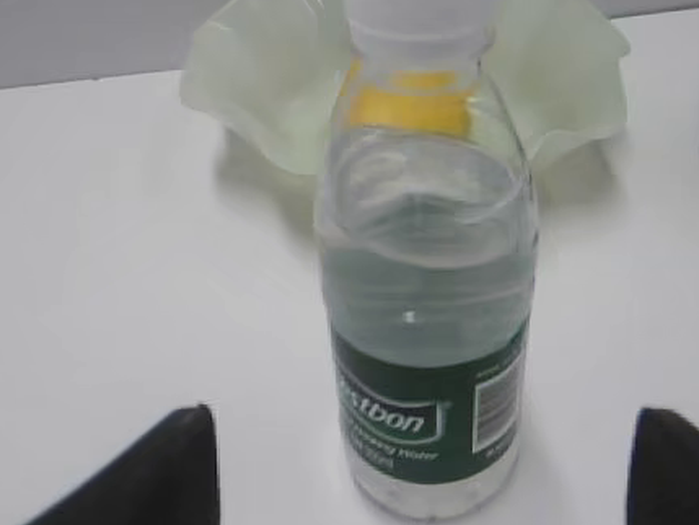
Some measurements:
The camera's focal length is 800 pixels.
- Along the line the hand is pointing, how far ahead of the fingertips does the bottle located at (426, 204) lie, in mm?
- 73 mm or so.
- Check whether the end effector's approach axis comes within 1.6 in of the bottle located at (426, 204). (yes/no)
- yes
